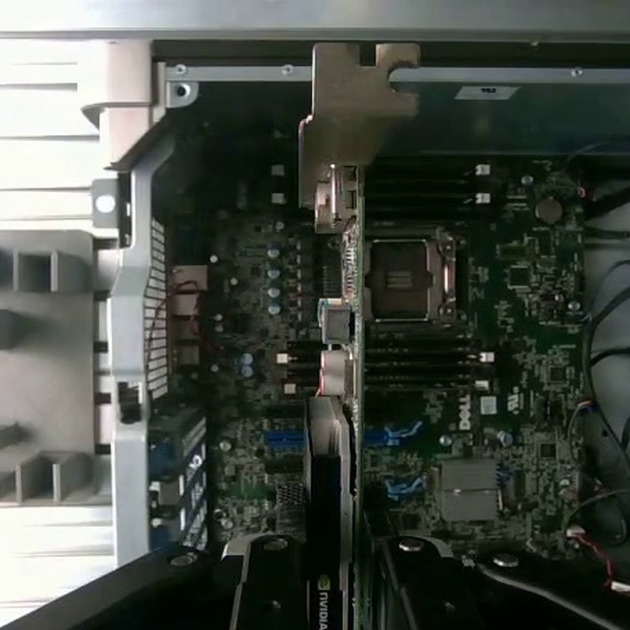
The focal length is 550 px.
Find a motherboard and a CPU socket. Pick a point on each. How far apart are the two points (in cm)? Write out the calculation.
Motherboard: pixel (470, 247), depth ~ 40.6 cm
CPU socket: pixel (412, 272), depth ~ 40.3 cm
Offset across the image ~ 4.8 cm
Depth offset = 40.6 - 40.3 = 0.3 cm
Distance = sqrt(offset across the image**2 + depth offset**2) = sqrt(4.8**2 + 0.3**2) = 4.8 cm
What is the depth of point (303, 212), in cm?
40.0
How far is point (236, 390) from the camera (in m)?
0.40
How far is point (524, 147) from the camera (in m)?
0.39
